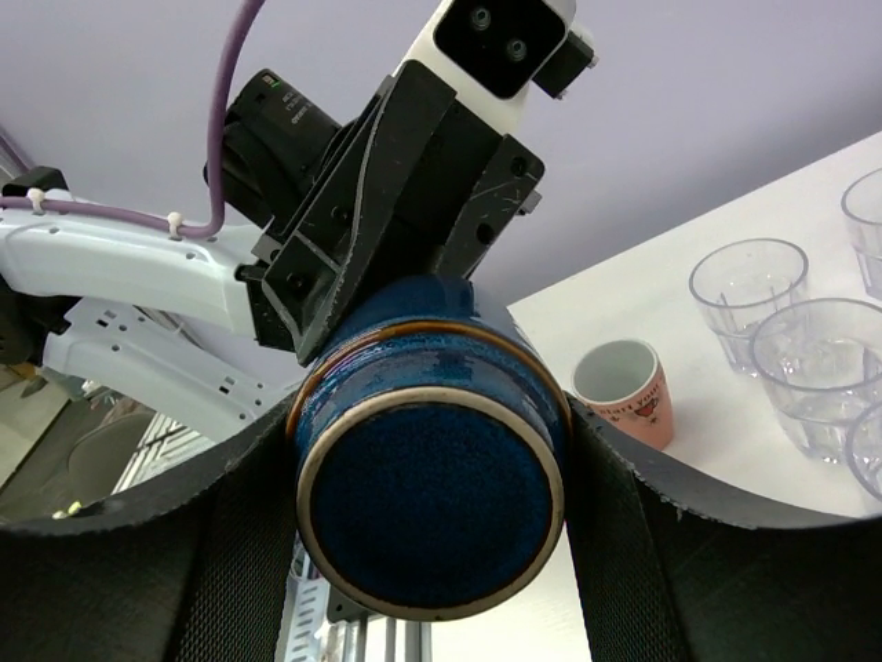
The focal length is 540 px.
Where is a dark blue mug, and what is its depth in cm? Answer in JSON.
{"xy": [427, 414], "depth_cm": 9.5}
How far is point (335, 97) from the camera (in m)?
0.629
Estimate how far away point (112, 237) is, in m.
0.339
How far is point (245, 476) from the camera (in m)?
0.098
